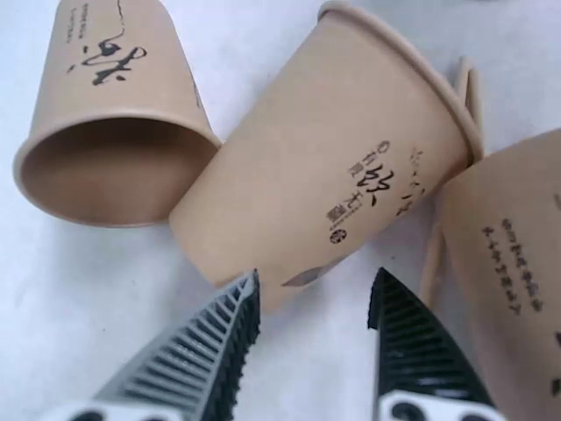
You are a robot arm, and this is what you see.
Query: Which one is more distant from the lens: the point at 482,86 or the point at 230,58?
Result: point at 230,58
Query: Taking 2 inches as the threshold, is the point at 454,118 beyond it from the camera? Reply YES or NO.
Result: YES.
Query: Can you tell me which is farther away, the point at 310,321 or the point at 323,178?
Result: point at 310,321
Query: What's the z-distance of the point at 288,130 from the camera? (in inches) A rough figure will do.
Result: 5
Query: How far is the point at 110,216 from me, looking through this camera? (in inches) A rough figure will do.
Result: 7
